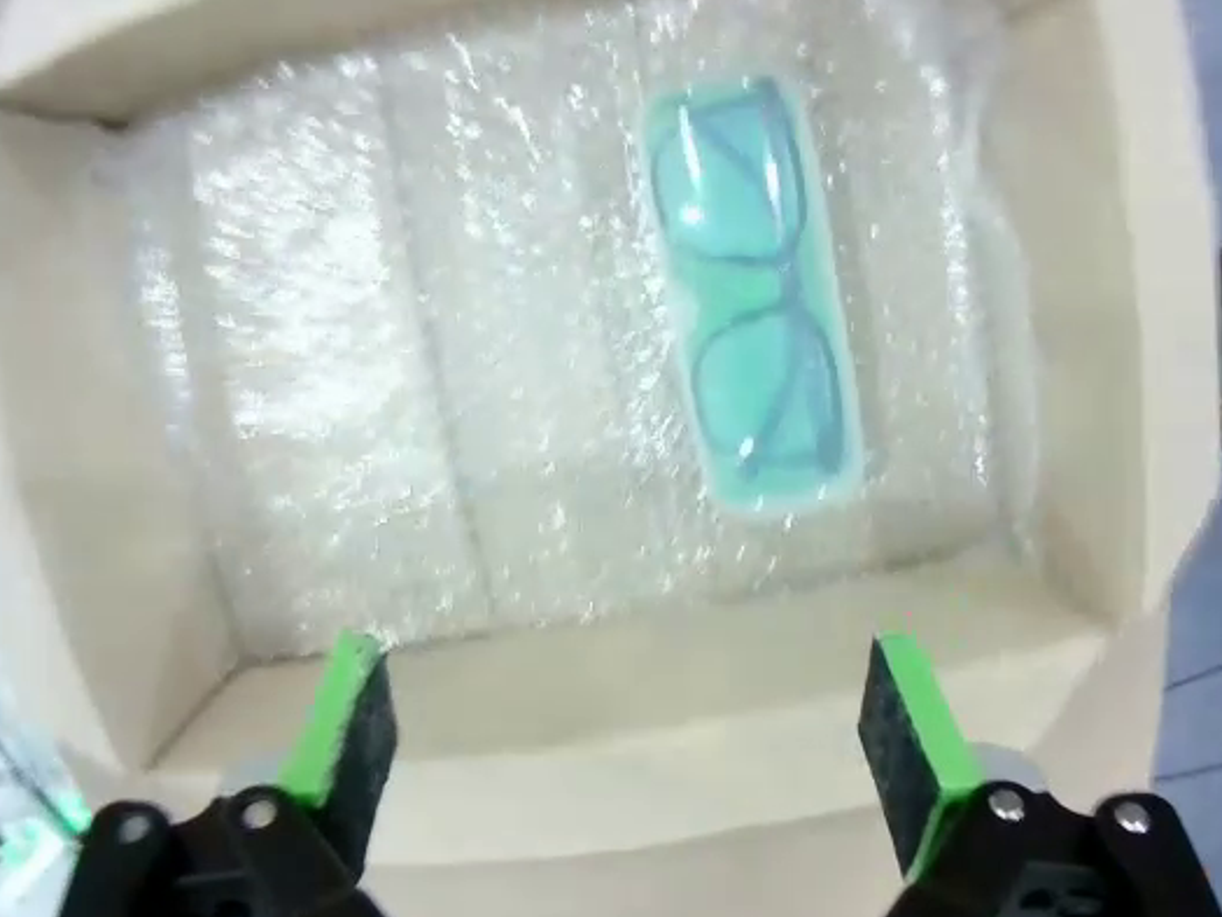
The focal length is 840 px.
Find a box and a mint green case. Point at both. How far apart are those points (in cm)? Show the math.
Box: pixel (607, 773), depth: about 25.9 cm
Mint green case: pixel (731, 166), depth: about 27.4 cm
Gap in the image plane: about 20.4 cm
Depth gap = 27.4 - 25.9 = 1.5 cm
Distance = sqrt(gap in the image plane^2 + depth gap^2) = sqrt(20.4^2 + 1.5^2) = 20.5 cm
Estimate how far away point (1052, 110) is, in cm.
23.7
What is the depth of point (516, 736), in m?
0.262
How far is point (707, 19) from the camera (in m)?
0.277
